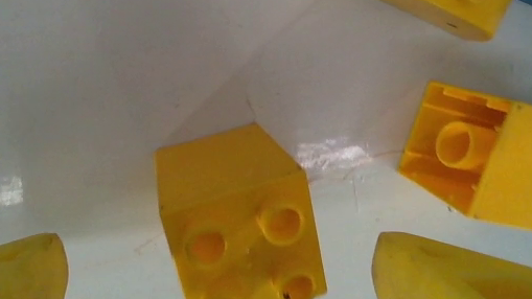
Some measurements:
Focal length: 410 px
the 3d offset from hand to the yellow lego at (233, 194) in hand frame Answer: right: 0.1 inches, up: 0.7 inches, back: 0.1 inches
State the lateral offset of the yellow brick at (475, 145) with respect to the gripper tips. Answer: right: 2.7 inches
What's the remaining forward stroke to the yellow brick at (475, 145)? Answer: about 1.0 inches
